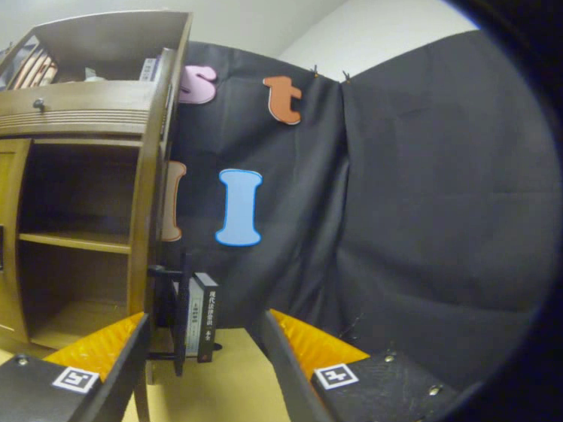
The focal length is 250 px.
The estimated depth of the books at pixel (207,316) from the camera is 55.5 cm.
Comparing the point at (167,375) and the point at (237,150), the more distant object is the point at (237,150).
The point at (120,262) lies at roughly 65.7 cm from the camera.
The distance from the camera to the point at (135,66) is 66.2 cm.
